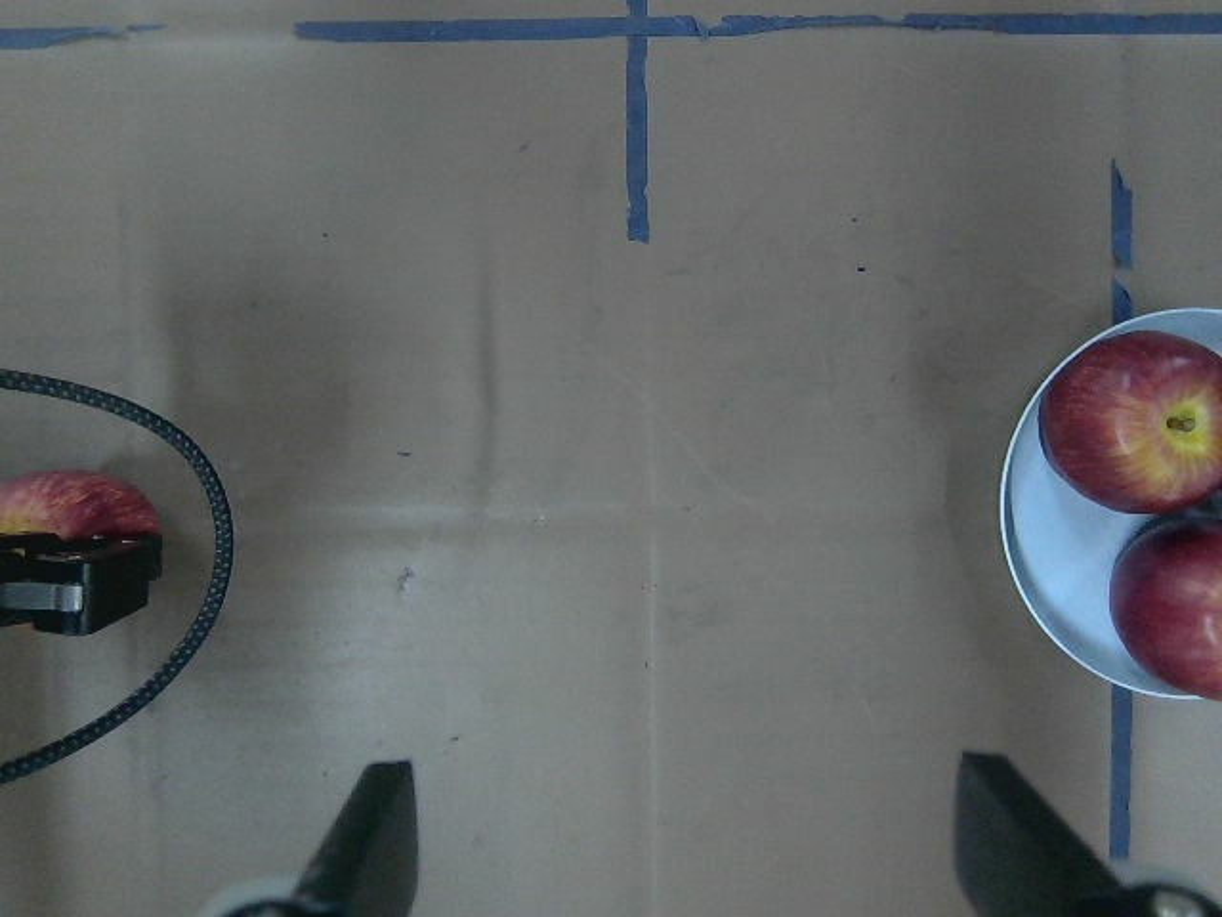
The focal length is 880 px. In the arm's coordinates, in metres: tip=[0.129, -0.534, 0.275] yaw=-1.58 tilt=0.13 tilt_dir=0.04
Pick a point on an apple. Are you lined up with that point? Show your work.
Apple: at (1131, 411)
Going straight down, the gripper lands at: (647, 601)
Offset right in the picture ≈ 0.197 m
Offset up in the picture ≈ 0.083 m
Picture right, in the arm's axes = (cos(yaw), sin(yaw)) = (cos(-1.58), sin(-1.58)) = (-0.009, -1.000)
Picture up, in the arm's axes = (-sin(yaw), cos(yaw)) = (1.000, -0.009)
Move = offset right × picture right + offset up × picture up = 0.197 × (-0.009, -1.000) + 0.083 × (1.000, -0.009) = (0.081, -0.198) m
Goal = tip + move = (0.129, -0.534) + (0.081, -0.198) = (0.210, -0.732) m
Length of the move = √(0.081² + (-0.198)²) = 0.214 m
Lined up (within 0.02 m)? 0.214 ≥ 0.02, so no
